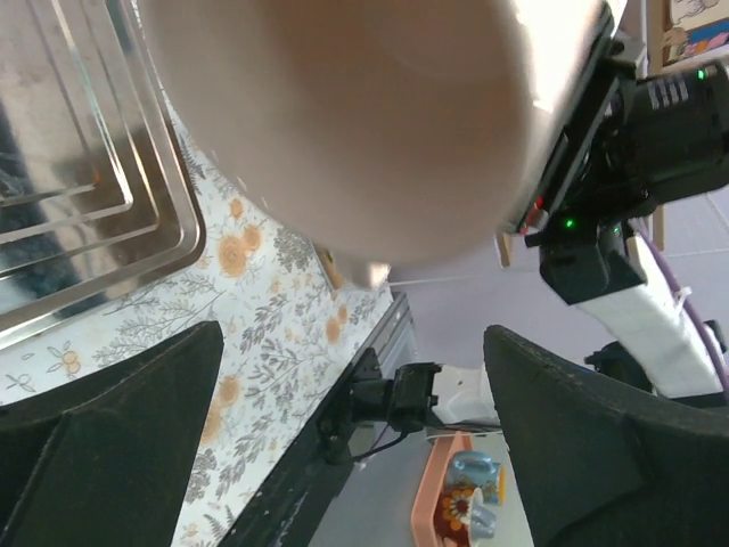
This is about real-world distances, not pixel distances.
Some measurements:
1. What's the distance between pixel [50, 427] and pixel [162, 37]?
roughly 8.3 cm
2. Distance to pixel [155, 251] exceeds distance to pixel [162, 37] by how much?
roughly 29.6 cm
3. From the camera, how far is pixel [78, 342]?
roughly 32.8 cm
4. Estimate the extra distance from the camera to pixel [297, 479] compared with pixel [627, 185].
roughly 27.9 cm
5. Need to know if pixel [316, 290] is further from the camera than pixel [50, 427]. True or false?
true
